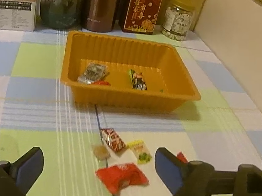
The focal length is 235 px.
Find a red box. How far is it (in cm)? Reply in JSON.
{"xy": [142, 9], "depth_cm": 68.8}
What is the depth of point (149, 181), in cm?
34.5
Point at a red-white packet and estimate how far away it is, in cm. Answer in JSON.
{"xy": [113, 141], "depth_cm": 37.7}
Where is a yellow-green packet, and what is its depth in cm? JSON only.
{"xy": [140, 152], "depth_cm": 37.3}
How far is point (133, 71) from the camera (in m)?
0.537
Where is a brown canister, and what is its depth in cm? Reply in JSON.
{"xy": [103, 0], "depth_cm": 64.5}
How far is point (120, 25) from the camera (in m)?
0.748
